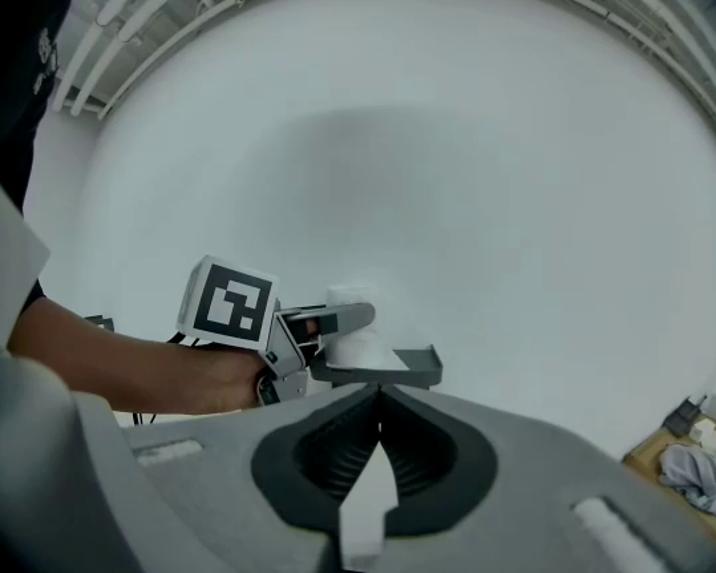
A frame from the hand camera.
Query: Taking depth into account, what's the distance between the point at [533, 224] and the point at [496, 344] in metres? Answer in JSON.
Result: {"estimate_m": 0.209}
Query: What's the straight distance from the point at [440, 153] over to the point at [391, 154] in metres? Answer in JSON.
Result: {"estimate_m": 0.081}
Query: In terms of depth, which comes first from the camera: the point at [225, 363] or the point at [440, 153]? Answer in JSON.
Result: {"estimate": "point at [225, 363]"}
